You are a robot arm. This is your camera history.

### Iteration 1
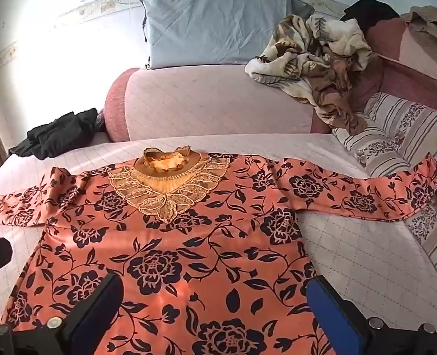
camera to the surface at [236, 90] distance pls It's 706mm away.
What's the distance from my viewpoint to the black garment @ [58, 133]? Close to 604mm.
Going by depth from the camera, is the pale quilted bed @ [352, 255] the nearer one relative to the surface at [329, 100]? yes
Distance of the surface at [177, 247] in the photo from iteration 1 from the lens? 317mm, roughly.

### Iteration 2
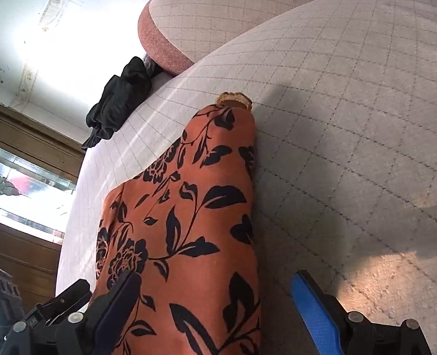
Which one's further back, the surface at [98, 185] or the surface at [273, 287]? The surface at [98, 185], I'd say.
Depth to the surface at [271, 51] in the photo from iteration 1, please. Approximately 675mm.
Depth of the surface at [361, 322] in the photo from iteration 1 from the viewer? I'd say 58mm.
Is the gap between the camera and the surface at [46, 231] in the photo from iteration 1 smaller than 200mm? no
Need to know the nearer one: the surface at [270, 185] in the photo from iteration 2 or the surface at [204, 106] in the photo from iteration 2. The surface at [270, 185] in the photo from iteration 2, it seems.
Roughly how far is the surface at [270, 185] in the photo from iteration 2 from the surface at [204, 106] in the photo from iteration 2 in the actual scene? That's roughly 222mm.
